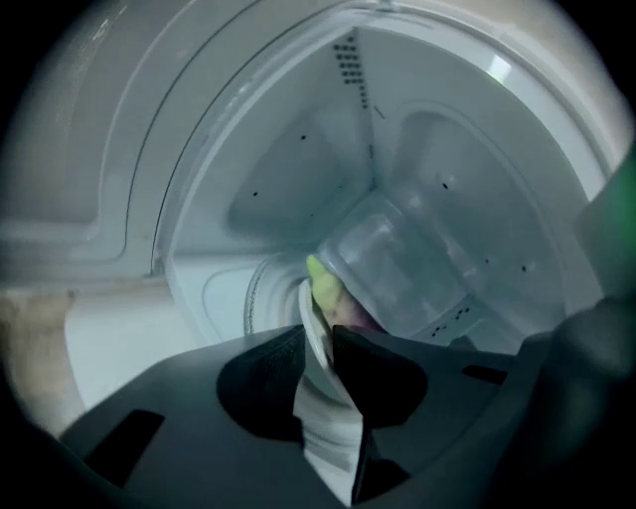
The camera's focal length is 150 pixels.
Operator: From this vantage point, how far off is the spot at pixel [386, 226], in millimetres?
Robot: 231
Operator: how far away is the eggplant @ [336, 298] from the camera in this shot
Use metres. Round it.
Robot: 0.11
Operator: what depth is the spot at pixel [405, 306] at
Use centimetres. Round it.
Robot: 22
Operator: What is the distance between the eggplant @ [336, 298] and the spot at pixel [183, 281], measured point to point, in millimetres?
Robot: 120
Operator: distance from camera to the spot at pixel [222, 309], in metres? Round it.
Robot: 0.10
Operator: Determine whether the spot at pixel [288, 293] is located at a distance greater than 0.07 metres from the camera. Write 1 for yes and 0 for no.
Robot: 1
